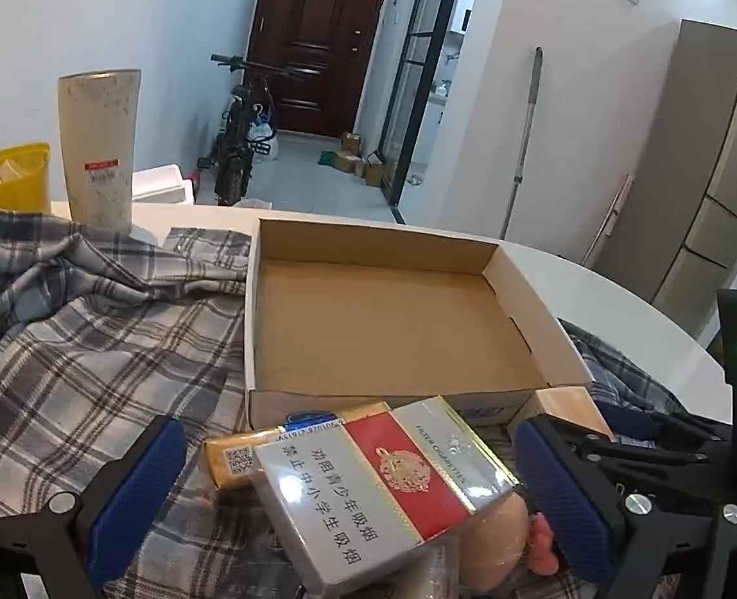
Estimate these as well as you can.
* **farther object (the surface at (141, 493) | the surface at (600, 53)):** surface at (600, 53)
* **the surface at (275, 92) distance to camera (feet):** 11
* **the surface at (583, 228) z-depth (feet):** 6
